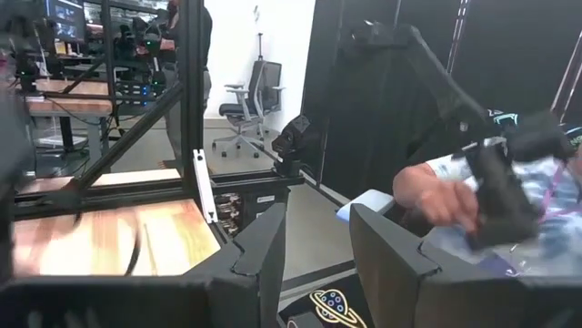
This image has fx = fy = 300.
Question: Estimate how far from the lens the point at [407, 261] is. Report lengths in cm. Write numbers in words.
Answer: Six centimetres.

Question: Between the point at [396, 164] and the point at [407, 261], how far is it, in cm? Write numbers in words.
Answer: Two hundred twenty centimetres.

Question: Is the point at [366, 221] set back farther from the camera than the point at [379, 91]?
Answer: No.

